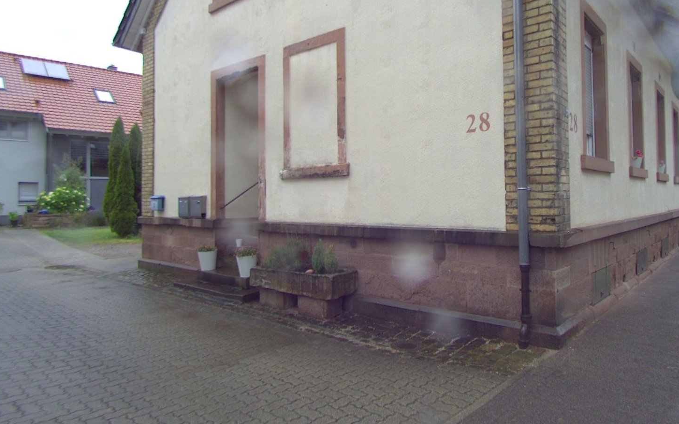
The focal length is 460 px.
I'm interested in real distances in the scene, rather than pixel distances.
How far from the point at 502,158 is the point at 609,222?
2074 mm

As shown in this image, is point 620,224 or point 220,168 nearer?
point 620,224

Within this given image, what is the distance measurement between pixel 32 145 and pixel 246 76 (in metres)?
22.1

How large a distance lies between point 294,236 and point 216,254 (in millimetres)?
2087

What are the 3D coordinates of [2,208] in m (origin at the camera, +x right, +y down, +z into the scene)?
(-17.03, -0.19, 24.12)

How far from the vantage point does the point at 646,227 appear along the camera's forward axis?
807 cm

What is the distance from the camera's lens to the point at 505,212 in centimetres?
499

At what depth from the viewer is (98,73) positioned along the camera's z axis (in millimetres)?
31337

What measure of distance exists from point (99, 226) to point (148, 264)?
12.7m

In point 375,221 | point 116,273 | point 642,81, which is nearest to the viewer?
point 375,221

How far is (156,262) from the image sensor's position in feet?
34.0

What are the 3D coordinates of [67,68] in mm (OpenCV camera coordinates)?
(-17562, -8986, 30219)

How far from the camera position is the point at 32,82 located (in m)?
27.1

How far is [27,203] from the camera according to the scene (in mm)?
25547

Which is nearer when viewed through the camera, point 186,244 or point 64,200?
point 186,244

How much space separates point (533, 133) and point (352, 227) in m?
2.66

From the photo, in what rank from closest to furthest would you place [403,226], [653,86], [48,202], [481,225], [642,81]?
[481,225], [403,226], [642,81], [653,86], [48,202]

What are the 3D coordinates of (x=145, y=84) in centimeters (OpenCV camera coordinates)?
(-444, -281, 1064)

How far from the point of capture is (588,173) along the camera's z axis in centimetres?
551

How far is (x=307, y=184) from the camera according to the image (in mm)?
7116

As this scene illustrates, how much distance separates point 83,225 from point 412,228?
67.4 feet

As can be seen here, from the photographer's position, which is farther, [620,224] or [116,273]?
[116,273]

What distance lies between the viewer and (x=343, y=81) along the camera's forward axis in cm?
652
